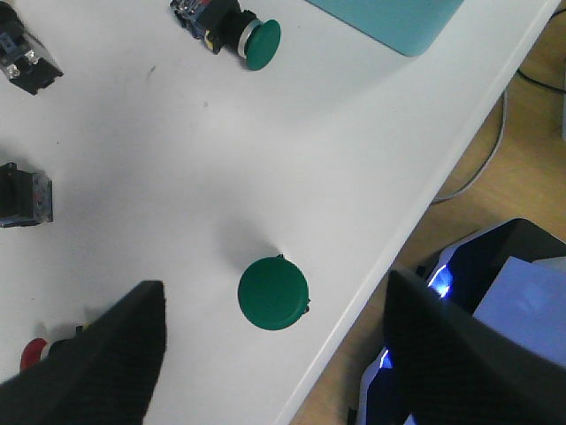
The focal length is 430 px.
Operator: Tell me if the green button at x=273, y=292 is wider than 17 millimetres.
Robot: Yes.
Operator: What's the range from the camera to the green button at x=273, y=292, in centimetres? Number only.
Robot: 23.0
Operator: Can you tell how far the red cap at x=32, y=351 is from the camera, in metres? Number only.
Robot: 0.280
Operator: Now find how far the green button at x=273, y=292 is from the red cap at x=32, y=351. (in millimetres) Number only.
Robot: 171
